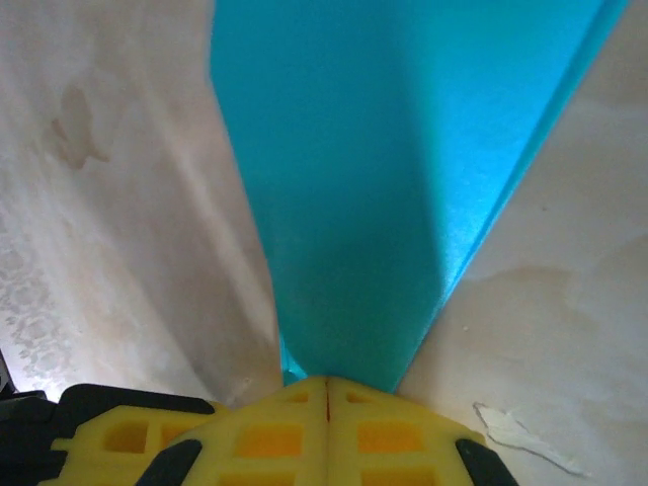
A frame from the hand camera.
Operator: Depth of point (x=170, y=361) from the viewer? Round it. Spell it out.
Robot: fifteen centimetres
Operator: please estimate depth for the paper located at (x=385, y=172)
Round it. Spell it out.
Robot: seven centimetres
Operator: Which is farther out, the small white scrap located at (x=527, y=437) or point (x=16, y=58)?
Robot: point (x=16, y=58)
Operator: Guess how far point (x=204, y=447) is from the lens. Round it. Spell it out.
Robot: six centimetres
